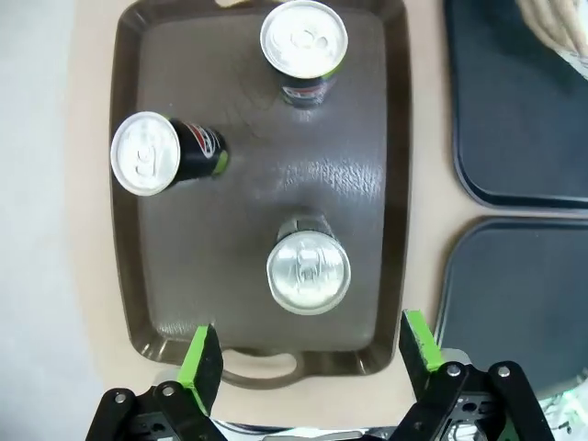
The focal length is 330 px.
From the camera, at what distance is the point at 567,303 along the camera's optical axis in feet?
1.071

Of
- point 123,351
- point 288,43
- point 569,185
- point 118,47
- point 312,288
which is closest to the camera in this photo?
point 288,43

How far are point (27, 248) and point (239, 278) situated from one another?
30.8 cm

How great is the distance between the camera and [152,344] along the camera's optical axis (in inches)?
13.54

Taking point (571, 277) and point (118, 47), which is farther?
point (571, 277)

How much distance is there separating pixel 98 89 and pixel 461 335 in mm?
497

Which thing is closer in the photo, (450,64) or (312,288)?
(312,288)

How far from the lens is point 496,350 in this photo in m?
0.341

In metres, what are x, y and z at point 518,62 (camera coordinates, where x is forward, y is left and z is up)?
(0.277, -0.249, 0.179)

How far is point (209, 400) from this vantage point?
10.2 cm

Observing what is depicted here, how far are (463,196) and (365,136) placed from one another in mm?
119

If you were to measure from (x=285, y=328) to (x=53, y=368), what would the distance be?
390 millimetres

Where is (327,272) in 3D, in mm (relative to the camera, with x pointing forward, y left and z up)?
(201, -21, -29)

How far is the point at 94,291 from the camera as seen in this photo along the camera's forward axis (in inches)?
13.84

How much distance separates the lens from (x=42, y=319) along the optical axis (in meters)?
0.371

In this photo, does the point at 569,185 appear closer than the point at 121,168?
No

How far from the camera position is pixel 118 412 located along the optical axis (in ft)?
0.246

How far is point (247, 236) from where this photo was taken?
324 millimetres

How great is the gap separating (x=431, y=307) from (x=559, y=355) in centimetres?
25.1

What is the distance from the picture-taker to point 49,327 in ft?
1.224

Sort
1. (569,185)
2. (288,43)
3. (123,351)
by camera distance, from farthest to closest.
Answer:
(123,351)
(569,185)
(288,43)

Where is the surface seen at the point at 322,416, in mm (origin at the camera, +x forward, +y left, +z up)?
(371, -36, -241)

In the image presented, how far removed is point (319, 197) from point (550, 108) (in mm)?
293
